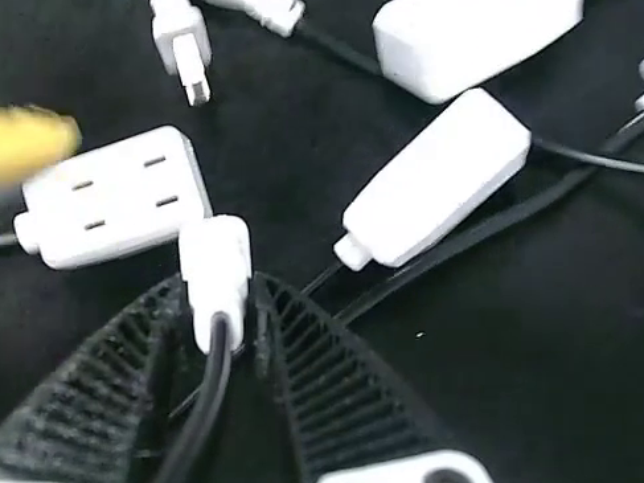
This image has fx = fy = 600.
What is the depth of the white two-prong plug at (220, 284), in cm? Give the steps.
True span: about 1.3 cm
Edges: (187, 286), (248, 283)
Apparent span = sqrt((248 - 187)^2 + (286 - 283)^2) = 61 px
Distance = focal length * true span / apparent span = 600 * 1.3 / 61 = 12.8 cm
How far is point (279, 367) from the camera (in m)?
0.103
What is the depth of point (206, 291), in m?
0.125
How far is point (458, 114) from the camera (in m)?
0.152
